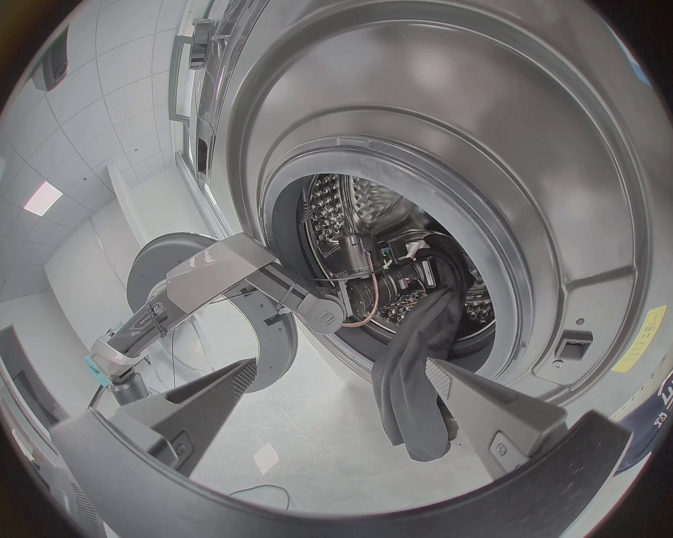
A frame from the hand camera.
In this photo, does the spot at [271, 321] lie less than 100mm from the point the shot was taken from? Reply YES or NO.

NO.

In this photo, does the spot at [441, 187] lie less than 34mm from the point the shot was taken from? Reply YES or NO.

NO.

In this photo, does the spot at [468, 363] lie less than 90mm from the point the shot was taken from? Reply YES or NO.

NO.

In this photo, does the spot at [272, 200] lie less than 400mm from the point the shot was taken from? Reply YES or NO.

YES.

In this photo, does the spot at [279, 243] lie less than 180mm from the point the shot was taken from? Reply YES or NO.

NO.

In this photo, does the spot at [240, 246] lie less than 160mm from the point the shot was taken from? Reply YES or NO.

NO.

